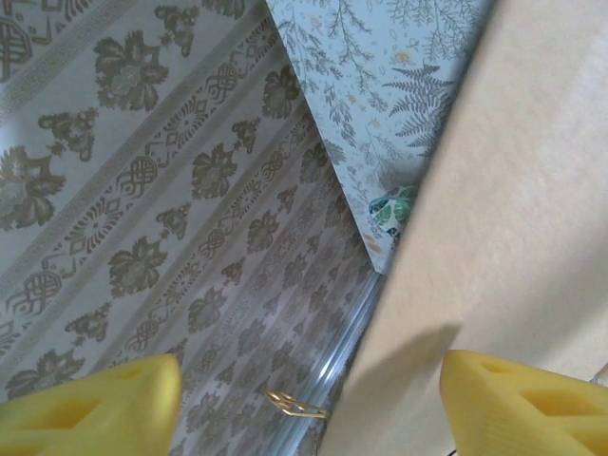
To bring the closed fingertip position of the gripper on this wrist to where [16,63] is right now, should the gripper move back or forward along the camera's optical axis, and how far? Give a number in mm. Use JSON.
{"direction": "forward", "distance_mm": 164}

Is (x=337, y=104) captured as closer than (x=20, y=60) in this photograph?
No

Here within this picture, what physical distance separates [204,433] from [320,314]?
323 millimetres

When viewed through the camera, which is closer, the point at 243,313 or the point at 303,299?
the point at 243,313

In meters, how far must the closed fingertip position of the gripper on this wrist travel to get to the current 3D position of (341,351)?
0.874

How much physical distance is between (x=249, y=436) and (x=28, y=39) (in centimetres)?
74.4

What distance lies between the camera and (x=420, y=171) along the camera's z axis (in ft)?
1.568

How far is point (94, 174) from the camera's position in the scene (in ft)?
1.069

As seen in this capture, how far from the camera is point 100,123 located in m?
0.314

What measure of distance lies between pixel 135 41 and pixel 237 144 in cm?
16.0

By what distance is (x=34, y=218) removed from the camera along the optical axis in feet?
0.986

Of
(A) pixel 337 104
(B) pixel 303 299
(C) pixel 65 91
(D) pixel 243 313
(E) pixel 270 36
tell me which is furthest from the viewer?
(B) pixel 303 299

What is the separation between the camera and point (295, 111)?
20.01 inches

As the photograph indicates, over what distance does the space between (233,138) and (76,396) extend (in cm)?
39.3

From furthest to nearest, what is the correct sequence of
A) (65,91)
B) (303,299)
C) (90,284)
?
(303,299), (90,284), (65,91)

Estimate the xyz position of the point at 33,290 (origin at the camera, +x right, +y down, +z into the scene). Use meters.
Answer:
(-0.238, 0.054, 0.320)

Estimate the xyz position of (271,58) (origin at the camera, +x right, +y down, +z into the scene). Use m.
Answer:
(-0.042, -0.200, 0.437)

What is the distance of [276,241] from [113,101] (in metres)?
0.323

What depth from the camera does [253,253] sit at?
0.547 metres

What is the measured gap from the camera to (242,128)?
17.49 inches

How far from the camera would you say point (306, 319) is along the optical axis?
768 mm

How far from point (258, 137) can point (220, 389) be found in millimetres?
413

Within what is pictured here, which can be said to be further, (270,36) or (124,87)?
(270,36)

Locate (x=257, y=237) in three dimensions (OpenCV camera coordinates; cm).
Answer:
(-7.2, 1.5, 54.6)

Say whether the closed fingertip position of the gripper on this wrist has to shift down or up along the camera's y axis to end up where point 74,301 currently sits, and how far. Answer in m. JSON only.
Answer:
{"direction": "down", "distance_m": 0.035}

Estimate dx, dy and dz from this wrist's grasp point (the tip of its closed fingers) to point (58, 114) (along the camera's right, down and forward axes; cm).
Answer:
(-19.6, -12.4, 19.4)

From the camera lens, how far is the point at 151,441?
7.9 centimetres
